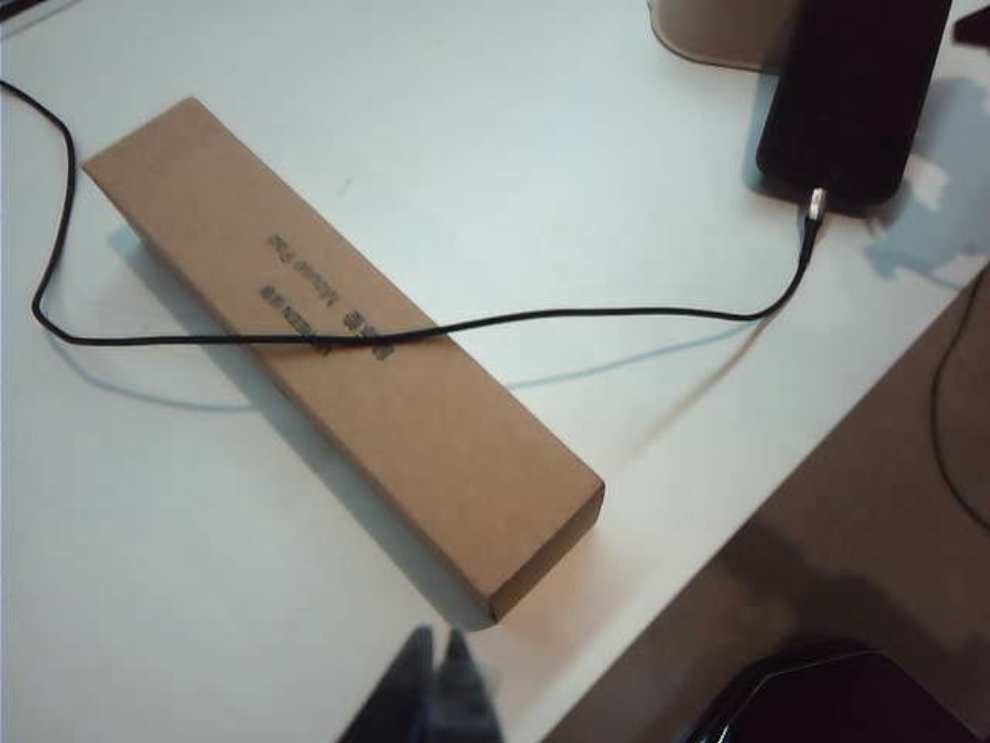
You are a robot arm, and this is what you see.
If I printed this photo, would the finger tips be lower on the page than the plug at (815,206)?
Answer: yes
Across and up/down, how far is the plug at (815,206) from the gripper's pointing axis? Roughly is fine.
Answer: right: 18 centimetres, down: 3 centimetres
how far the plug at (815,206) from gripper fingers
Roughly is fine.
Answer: roughly 38 centimetres
